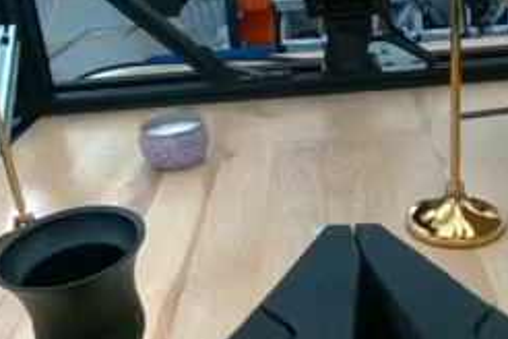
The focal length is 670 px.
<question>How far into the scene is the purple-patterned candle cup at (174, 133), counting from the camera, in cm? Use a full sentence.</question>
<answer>In this image, the depth of the purple-patterned candle cup at (174, 133) is roughly 58.2 centimetres.</answer>
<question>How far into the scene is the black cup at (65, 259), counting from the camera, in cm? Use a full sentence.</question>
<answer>In this image, the depth of the black cup at (65, 259) is roughly 14.6 centimetres.</answer>
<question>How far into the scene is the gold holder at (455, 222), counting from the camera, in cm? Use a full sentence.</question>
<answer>In this image, the depth of the gold holder at (455, 222) is roughly 44.5 centimetres.</answer>
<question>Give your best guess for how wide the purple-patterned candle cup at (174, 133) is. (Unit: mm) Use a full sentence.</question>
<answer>The real width of the purple-patterned candle cup at (174, 133) is roughly 58 millimetres.</answer>
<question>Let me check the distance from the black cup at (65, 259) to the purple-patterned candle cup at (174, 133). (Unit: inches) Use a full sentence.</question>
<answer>Going straight from the black cup at (65, 259) to the purple-patterned candle cup at (174, 133) covers 17.3 inches.</answer>
